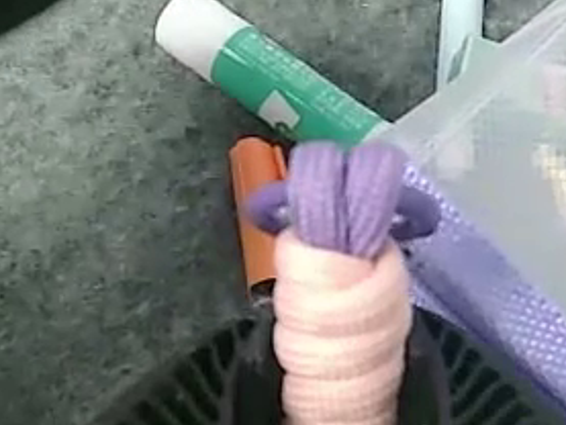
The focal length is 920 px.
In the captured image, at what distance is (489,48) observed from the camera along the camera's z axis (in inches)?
9.44

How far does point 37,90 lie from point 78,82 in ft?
0.038

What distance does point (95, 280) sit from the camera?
0.252 meters

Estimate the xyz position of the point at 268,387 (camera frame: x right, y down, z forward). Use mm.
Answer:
(-2, 22, 118)

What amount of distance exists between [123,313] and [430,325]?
0.443 ft

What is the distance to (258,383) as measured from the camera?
0.385 ft

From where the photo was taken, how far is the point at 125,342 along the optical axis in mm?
244

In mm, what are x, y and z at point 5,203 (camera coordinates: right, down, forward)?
(-75, -3, 263)

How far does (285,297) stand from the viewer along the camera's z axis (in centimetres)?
12.1

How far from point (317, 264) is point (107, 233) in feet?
0.485

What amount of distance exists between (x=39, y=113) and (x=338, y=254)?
0.576ft

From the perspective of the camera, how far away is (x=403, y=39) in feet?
0.888

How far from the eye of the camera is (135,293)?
24.9 cm

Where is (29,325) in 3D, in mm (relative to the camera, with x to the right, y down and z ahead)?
(-64, 29, 249)

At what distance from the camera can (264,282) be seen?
0.237 meters

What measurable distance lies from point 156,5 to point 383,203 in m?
0.183

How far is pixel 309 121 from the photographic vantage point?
9.66 inches
